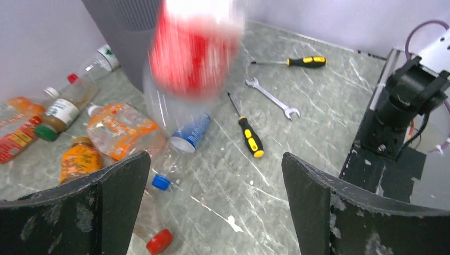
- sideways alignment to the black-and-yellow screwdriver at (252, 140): 2.4 in to the right
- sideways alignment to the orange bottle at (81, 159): 10.2 in to the left
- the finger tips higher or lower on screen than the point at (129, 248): higher
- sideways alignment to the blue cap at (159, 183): 4.3 in to the left
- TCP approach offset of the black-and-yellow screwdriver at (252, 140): 7.5 in
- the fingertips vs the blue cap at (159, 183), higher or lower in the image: higher
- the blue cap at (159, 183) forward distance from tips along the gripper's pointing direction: 4.0 in
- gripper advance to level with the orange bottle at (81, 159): 5.4 in
